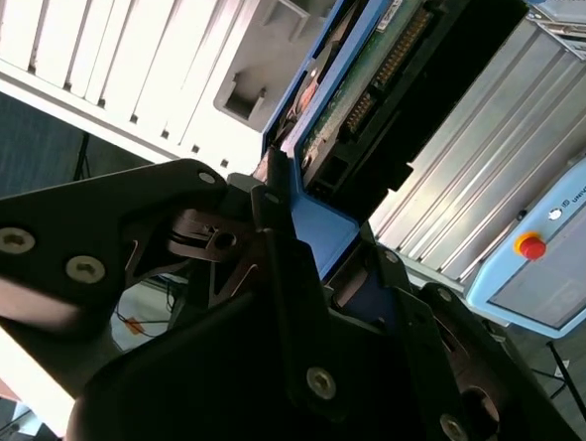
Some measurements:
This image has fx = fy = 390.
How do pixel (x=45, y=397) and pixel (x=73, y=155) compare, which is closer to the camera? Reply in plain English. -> Depth-wise, of pixel (x=45, y=397) and pixel (x=73, y=155), the nearer is pixel (x=45, y=397).
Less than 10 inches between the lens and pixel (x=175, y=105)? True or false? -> False
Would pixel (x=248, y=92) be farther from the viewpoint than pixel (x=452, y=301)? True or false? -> True
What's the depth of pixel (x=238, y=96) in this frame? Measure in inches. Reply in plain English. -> The distance between the lens and pixel (x=238, y=96) is 17.5 inches.
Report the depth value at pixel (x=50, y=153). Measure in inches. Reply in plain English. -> Measured from the camera, pixel (x=50, y=153) is 52.0 inches away.
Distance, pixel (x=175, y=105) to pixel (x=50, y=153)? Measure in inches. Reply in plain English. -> Between pixel (x=175, y=105) and pixel (x=50, y=153), the distance is 43.9 inches.
